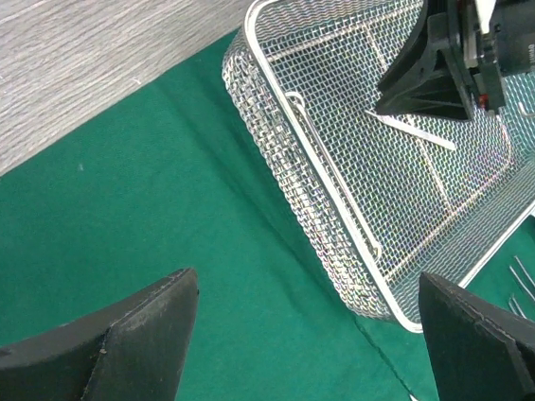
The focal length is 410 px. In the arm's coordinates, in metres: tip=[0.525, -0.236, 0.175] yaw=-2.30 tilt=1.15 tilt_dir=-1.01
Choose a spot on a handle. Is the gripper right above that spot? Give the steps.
Handle: pixel (294, 98)
Where the gripper would land: (193, 293)
Gap right in the image ≈ 0.039 m
Gap up in the image ≈ 0.120 m
Image right, in the arm's axes = (cos(yaw), sin(yaw)) = (cos(-2.30), sin(-2.30)) = (-0.666, -0.746)
Image up, in the arm's axes = (-sin(yaw), cos(yaw)) = (0.746, -0.666)
Move = gap right × image right + gap up × image up = 0.039 × (-0.666, -0.746) + 0.120 × (0.746, -0.666) = (0.064, -0.109) m
Target = tip + move = (0.525, -0.236) + (0.064, -0.109) = (0.589, -0.345) m
Distance to move = √(0.064² + (-0.109)²) = 0.126 m
Lined up (within 0.02 m)? 0.126 ≥ 0.02, so no
